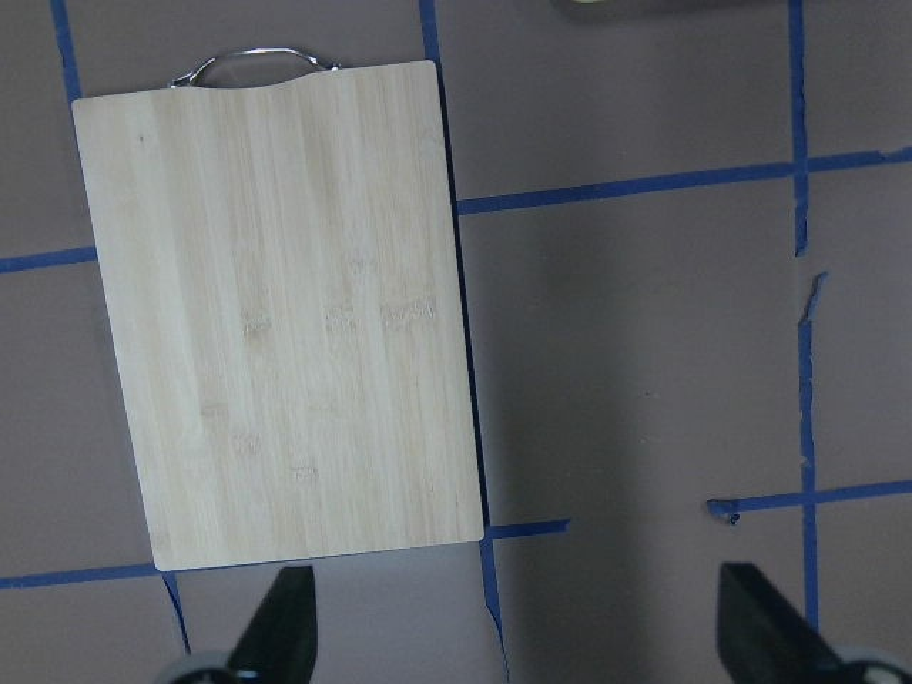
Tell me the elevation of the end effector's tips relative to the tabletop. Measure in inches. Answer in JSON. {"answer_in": 12.4}
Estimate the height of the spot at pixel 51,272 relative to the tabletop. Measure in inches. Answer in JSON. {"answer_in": 0.0}
